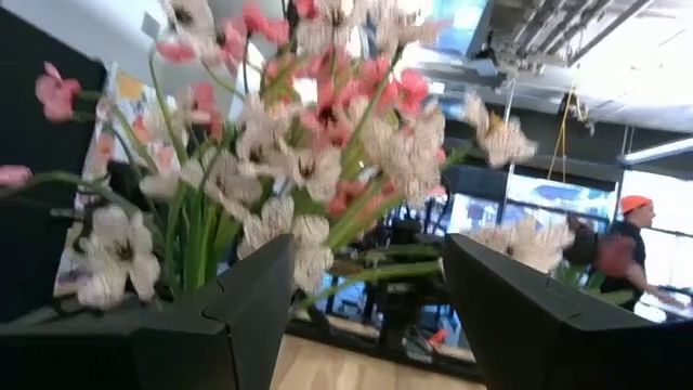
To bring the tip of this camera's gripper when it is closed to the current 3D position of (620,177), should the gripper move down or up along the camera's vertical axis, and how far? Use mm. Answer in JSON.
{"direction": "up", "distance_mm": 220}

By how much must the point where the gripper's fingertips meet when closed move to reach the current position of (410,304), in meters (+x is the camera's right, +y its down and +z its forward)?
(0.098, 0.166, 0.468)

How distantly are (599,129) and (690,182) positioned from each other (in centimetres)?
124.5

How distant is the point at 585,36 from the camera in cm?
307.9

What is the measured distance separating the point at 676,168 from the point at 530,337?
621.2 cm

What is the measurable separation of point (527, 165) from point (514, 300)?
5499mm

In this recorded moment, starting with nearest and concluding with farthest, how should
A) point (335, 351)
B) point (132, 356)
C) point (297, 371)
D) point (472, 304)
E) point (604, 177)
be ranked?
point (132, 356) < point (472, 304) < point (297, 371) < point (335, 351) < point (604, 177)

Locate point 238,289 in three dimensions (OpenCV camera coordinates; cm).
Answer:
(-2.1, 1.9, 6.9)

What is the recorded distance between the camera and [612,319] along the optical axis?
0.196 feet

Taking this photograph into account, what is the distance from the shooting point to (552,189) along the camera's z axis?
4.864 meters

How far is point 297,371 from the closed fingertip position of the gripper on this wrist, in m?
0.582

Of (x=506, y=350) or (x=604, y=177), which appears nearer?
(x=506, y=350)

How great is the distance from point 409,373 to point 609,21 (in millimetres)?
3425

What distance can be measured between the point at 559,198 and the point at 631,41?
7.597 feet

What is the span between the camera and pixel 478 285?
86 millimetres

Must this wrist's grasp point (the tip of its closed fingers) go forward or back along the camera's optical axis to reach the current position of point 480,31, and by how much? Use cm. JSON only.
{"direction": "forward", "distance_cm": 280.7}

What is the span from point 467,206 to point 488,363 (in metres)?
5.182

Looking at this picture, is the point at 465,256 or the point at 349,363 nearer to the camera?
the point at 465,256

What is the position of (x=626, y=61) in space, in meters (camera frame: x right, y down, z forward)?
(2.695, -1.253, 3.336)

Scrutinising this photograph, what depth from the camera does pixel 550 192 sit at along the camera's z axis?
15.945 ft

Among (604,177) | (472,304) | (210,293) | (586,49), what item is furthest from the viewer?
(604,177)

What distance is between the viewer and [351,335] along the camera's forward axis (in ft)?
2.517

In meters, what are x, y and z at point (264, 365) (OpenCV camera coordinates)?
(-0.017, 0.037, 0.075)

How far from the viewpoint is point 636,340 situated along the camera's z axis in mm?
47

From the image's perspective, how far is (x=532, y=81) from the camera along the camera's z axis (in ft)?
13.261

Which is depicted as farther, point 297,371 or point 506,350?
point 297,371

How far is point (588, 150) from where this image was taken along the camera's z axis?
188.09 inches
